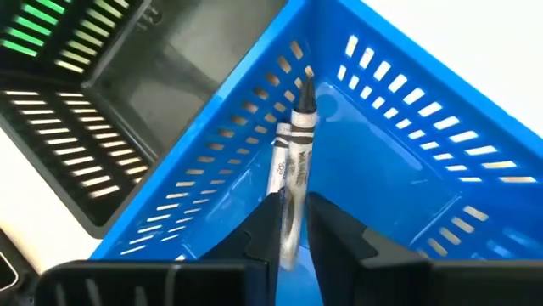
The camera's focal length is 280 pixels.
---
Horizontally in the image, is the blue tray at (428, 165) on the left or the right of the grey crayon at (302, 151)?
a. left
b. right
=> b
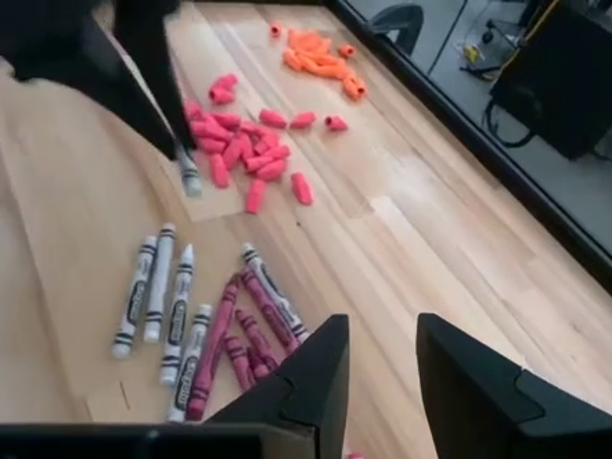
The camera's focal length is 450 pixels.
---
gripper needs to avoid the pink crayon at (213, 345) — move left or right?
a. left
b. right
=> b
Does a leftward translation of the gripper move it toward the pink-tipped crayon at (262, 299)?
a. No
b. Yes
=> b
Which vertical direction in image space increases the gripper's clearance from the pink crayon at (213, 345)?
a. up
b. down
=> a
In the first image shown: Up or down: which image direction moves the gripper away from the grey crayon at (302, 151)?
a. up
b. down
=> b
